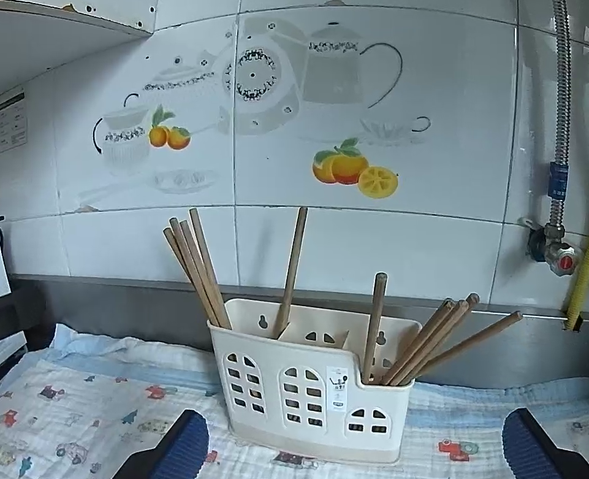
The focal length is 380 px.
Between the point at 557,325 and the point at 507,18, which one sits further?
the point at 557,325

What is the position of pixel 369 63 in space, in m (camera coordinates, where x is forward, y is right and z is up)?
(0.397, 0.077, 0.206)

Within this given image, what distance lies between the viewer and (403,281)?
1.490ft

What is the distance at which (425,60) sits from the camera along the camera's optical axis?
380mm

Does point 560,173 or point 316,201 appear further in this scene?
point 316,201

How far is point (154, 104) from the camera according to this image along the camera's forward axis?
46.6 cm

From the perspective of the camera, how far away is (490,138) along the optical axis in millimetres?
384

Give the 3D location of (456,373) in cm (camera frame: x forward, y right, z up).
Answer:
(43.7, 21.1, -17.2)

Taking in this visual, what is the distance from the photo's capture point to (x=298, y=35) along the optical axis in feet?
1.328

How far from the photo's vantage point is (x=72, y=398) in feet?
1.418

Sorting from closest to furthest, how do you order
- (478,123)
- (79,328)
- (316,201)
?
(478,123) → (316,201) → (79,328)

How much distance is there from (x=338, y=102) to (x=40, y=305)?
0.617 m

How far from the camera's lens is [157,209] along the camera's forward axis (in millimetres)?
505

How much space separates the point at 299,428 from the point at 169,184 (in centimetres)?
34.8

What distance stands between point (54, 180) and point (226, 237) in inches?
13.26

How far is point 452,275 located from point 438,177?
0.123 metres

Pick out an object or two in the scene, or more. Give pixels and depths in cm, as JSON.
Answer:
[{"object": "cream plastic utensil holder", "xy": [314, 389], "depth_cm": 31.5}]

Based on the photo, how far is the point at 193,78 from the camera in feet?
1.463
